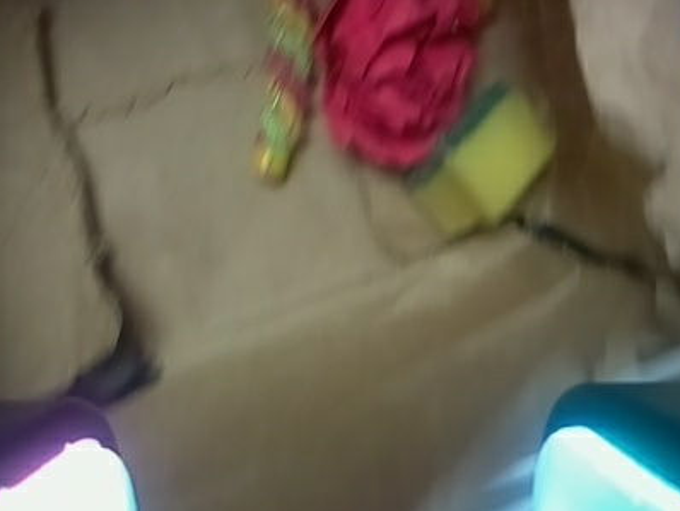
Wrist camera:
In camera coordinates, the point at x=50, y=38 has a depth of 19.8 centimetres.
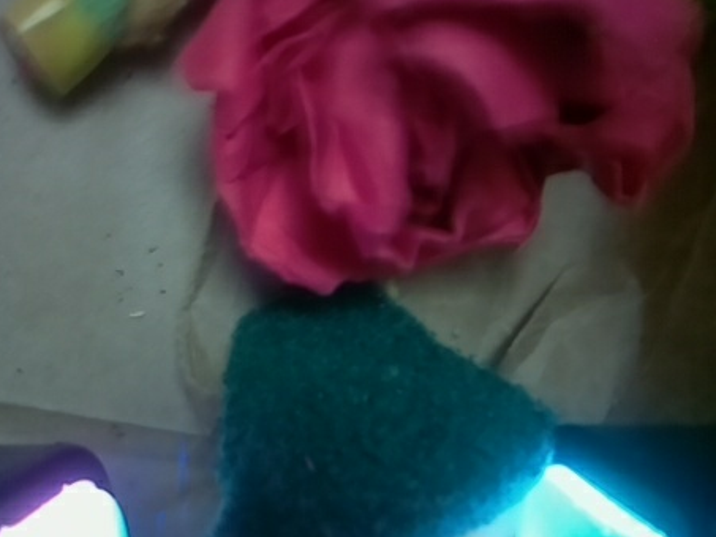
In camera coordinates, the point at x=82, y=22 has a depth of 6.5 centimetres.
